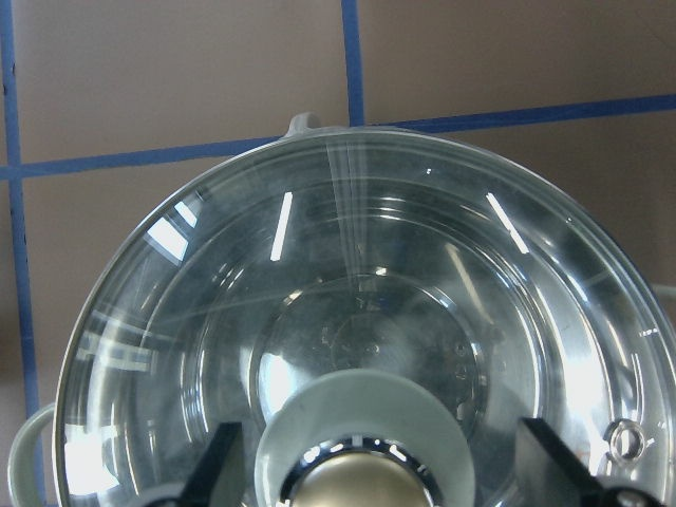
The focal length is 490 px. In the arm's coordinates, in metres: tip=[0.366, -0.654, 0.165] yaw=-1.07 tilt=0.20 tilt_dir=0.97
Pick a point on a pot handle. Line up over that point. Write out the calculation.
Pot handle: at (19, 467)
Where the gripper would land: (377, 433)
Error right in the image ≈ -0.155 m
Error up in the image ≈ -0.027 m
Image right, in the arm's axes = (cos(yaw), sin(yaw)) = (cos(-1.07), sin(-1.07)) = (0.480, -0.877)
Image up, in the arm's axes = (-sin(yaw), cos(yaw)) = (0.877, 0.480)
Move = error right × image right + error up × image up = -0.155 × (0.480, -0.877) + (-0.027) × (0.877, 0.480) = (-0.098, 0.123) m
Goal = tip + move = (0.366, -0.654) + (-0.098, 0.123) = (0.268, -0.531) m
Distance to move = √((-0.098)² + 0.123²) = 0.157 m
Already lined up (within 0.02 m)? 0.157 ≥ 0.02, so no
